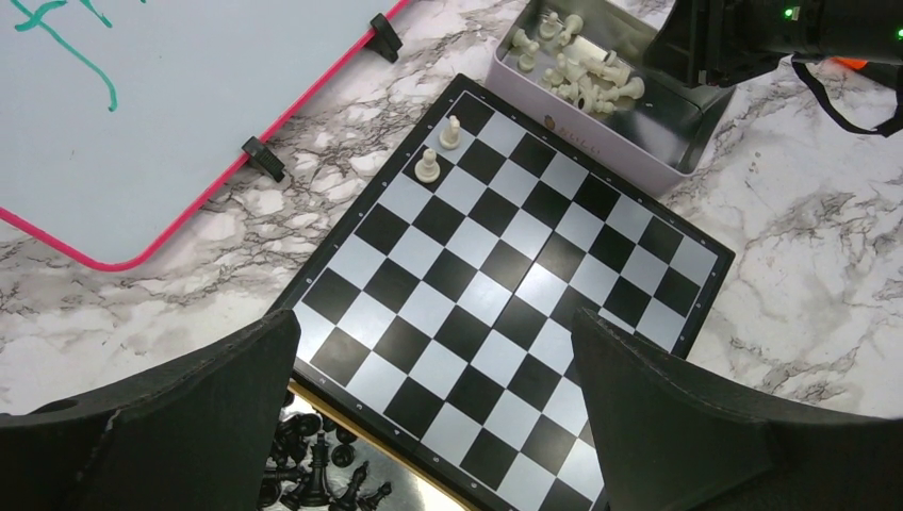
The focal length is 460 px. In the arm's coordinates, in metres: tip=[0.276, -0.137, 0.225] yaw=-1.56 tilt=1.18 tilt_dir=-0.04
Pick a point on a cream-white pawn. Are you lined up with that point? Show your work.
Cream-white pawn: pixel (427, 169)
Spot straight below the gripper: (411, 366)
Gap right in the image ≈ 0.009 m
Gap up in the image ≈ 0.149 m
Image right, in the arm's axes = (cos(yaw), sin(yaw)) = (cos(-1.56), sin(-1.56)) = (0.011, -1.000)
Image up, in the arm's axes = (-sin(yaw), cos(yaw)) = (1.000, 0.011)
Move = gap right × image right + gap up × image up = 0.009 × (0.011, -1.000) + 0.149 × (1.000, 0.011) = (0.149, -0.007) m
Target = tip + move = (0.276, -0.137) + (0.149, -0.007) = (0.425, -0.144) m
Distance to move = √(0.149² + (-0.007)²) = 0.149 m
Lined up (within 0.02 m)? 0.149 ≥ 0.02, so no
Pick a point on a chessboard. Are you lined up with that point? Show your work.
Chessboard: pixel (443, 284)
Spot straight below the gripper: (411, 366)
Gap right in the image ≈ 0.023 m
Gap up in the image ≈ 0.061 m
Image right, in the arm's axes = (cos(yaw), sin(yaw)) = (cos(-1.56), sin(-1.56)) = (0.011, -1.000)
Image up, in the arm's axes = (-sin(yaw), cos(yaw)) = (1.000, 0.011)
Move = gap right × image right + gap up × image up = 0.023 × (0.011, -1.000) + 0.061 × (1.000, 0.011) = (0.061, -0.022) m
Target = tip + move = (0.276, -0.137) + (0.061, -0.022) = (0.337, -0.159) m
Distance to move = √(0.061² + (-0.022)²) = 0.065 m
Lined up (within 0.02 m)? 0.065 ≥ 0.02, so no
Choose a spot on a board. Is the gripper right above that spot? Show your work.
Board: pixel (145, 82)
Spot straight below the gripper: (411, 366)
Gap right in the image ≈ -0.176 m
Gap up in the image ≈ 0.172 m
Image right, in the arm's axes = (cos(yaw), sin(yaw)) = (cos(-1.56), sin(-1.56)) = (0.011, -1.000)
Image up, in the arm's axes = (-sin(yaw), cos(yaw)) = (1.000, 0.011)
Move = gap right × image right + gap up × image up = -0.176 × (0.011, -1.000) + 0.172 × (1.000, 0.011) = (0.170, 0.178) m
Target = tip + move = (0.276, -0.137) + (0.170, 0.178) = (0.446, 0.041) m
Distance to move = √(0.170² + 0.178²) = 0.246 m
Lined up (within 0.02 m)? 0.246 ≥ 0.02, so no
